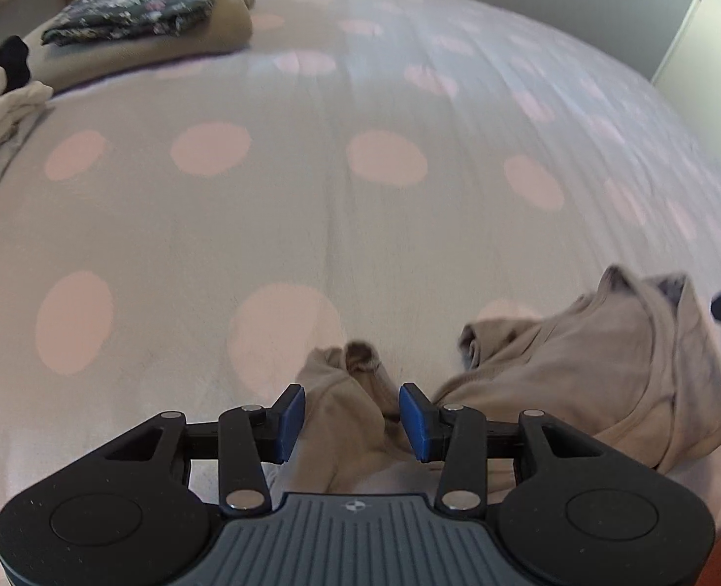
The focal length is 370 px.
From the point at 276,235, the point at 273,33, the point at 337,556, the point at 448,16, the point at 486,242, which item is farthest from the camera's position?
the point at 448,16

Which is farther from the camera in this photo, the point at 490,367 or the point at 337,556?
the point at 490,367

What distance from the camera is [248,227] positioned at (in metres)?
0.242

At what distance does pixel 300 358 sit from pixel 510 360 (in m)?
0.115

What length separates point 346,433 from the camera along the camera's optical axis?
156mm

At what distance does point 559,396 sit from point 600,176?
0.346 m

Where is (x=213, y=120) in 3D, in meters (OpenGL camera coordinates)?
(-0.136, 0.162, -0.296)

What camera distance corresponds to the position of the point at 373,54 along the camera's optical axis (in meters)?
0.407

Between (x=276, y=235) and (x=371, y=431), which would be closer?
(x=371, y=431)

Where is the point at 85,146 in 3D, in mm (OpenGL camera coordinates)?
(-267, 147, -264)

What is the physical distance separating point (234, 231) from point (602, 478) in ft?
0.791

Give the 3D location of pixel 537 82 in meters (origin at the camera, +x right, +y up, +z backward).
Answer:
(0.286, 0.342, -0.474)

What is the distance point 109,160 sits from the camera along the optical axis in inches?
10.16

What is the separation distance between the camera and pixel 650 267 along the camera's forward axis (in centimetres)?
30.0

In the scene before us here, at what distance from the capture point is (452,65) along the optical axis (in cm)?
43.4

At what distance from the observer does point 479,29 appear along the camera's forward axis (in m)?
0.583

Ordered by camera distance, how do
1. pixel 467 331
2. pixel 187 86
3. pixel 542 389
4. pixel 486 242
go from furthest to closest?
pixel 187 86, pixel 486 242, pixel 467 331, pixel 542 389

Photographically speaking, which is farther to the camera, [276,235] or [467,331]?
[276,235]

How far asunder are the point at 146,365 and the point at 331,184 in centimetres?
18.4

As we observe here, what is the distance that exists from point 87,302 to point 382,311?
0.198 meters

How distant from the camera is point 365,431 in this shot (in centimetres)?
15.8

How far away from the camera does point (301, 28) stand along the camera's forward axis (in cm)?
43.2

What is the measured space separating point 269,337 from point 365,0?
0.710 meters
